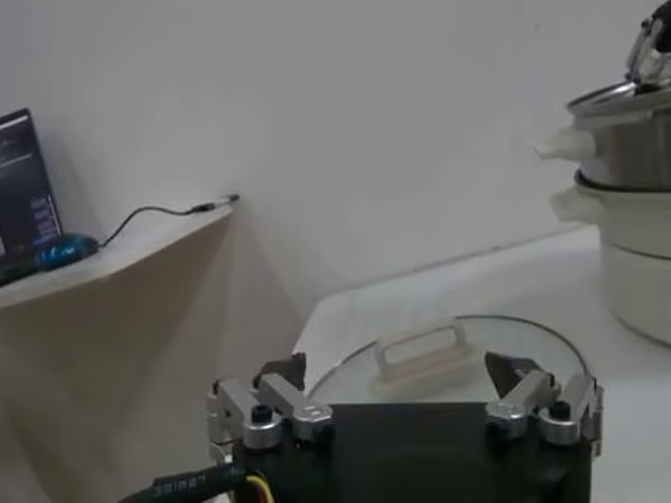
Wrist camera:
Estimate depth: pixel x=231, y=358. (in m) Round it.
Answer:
I'd estimate 0.89 m.
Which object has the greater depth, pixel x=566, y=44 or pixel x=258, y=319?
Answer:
I think pixel x=258, y=319.
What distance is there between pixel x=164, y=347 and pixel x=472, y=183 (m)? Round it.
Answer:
Around 0.66 m, point to point.
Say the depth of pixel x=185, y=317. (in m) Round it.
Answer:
About 0.88 m.
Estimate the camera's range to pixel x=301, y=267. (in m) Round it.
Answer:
Approximately 0.82 m.
